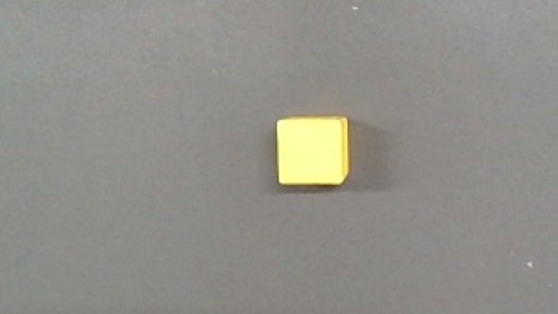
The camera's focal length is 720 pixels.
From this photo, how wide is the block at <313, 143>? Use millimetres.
54

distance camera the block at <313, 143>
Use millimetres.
552

